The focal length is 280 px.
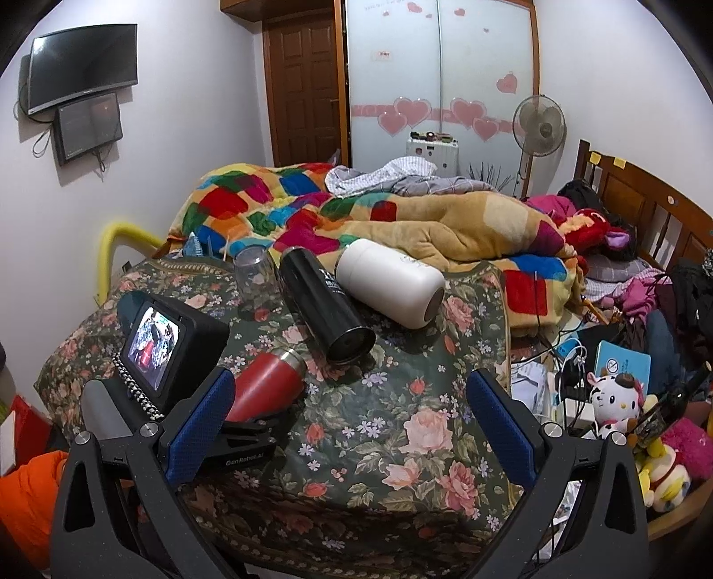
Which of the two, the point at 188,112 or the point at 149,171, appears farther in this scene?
the point at 188,112

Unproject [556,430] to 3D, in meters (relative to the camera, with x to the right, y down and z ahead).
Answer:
(0.069, 0.045, 0.062)

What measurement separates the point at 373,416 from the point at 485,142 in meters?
2.237

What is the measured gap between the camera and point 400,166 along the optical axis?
98.6cm

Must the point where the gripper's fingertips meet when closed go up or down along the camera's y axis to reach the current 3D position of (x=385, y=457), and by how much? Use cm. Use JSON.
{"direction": "down", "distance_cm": 12.6}

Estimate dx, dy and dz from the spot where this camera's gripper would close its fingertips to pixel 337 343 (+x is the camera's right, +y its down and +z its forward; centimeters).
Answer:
(-1.2, 1.5, 16.4)

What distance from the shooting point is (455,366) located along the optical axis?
320mm

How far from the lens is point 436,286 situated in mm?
317

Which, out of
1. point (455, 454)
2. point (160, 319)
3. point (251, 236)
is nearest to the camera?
point (160, 319)

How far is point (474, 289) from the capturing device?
1.554 ft

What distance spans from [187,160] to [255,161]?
42.75 inches

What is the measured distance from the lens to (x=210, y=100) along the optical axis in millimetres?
1616

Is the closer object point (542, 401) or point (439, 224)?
point (542, 401)

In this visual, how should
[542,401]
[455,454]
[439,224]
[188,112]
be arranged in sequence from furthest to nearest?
[188,112]
[439,224]
[542,401]
[455,454]

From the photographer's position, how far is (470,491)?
206mm

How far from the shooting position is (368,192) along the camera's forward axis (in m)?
0.900

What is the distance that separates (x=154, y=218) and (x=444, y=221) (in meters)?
1.645

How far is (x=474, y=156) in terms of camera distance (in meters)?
1.822

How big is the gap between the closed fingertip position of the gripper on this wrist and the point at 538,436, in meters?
0.089

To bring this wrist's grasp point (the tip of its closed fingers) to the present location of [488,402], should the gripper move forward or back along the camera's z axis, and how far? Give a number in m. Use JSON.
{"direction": "back", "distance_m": 0.038}

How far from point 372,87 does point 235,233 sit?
175.7cm

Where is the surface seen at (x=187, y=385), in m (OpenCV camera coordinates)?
(-0.092, 0.053, 0.134)

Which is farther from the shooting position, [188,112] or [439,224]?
[188,112]

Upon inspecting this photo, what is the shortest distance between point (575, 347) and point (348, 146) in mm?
2065

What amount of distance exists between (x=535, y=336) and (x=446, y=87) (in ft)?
6.444

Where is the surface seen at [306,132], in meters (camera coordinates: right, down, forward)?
(-0.433, -1.711, 2.517)

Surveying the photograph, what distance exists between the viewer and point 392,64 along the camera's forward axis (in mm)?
1518
